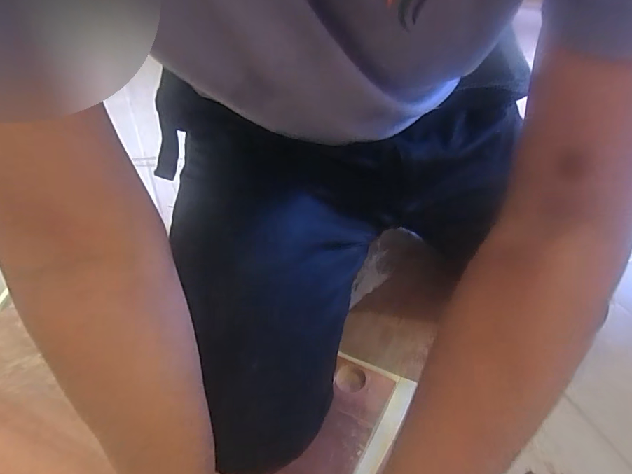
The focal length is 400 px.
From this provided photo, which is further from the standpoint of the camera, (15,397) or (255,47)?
(15,397)

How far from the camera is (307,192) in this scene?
38.4 centimetres

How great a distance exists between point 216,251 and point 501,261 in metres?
0.23

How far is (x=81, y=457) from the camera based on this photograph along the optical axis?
408mm

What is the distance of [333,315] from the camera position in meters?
0.38

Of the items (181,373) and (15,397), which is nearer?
(181,373)

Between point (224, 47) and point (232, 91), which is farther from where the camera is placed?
point (232, 91)

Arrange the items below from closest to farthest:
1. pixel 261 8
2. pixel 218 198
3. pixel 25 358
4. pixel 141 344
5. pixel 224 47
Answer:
pixel 261 8 → pixel 224 47 → pixel 141 344 → pixel 218 198 → pixel 25 358

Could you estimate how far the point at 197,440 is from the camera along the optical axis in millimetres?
279

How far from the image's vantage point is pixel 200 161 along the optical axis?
37.5 centimetres

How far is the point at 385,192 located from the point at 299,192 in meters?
0.09

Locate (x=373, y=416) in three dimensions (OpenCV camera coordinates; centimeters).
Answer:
(6.4, 19.7, 41.6)

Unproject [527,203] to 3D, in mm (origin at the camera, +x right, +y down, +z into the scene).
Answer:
(123, -19, 219)

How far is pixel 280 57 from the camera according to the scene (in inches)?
8.95

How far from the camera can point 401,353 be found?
1.629 ft

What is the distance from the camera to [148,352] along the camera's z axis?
0.819ft

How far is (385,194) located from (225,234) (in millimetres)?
166

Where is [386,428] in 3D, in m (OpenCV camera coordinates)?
(0.082, 0.223, 0.436)

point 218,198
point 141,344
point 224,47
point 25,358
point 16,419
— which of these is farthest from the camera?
point 25,358

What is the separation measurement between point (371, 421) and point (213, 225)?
0.26 m

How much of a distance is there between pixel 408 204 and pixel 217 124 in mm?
201

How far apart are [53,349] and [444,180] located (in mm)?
356

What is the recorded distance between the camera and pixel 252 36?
21.5 cm
